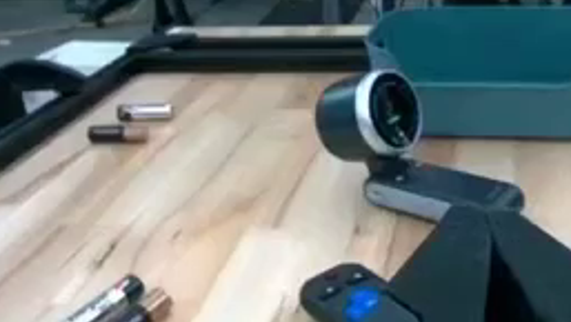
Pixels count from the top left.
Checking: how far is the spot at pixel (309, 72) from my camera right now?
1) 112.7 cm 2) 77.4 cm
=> 2
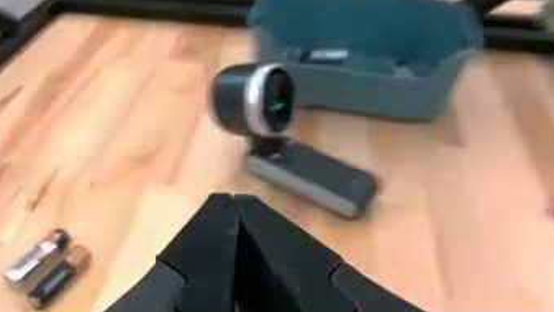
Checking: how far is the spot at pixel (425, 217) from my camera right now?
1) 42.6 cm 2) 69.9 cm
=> 1
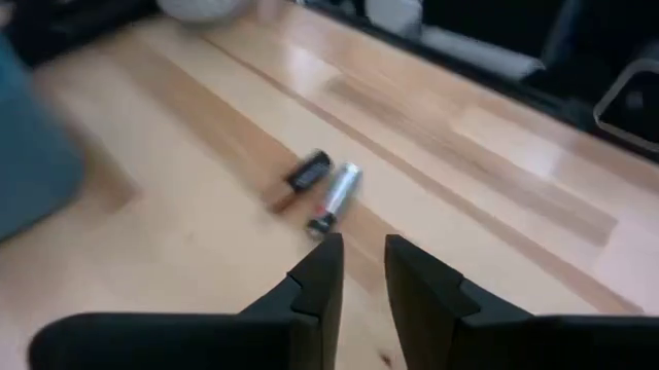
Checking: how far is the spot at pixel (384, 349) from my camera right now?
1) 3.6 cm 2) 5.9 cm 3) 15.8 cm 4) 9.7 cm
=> 3
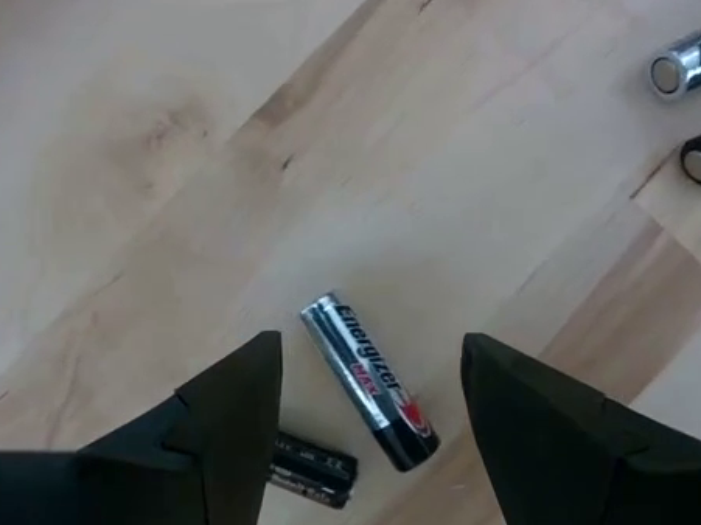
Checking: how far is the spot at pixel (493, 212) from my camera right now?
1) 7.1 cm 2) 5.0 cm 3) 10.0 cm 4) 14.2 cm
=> 4
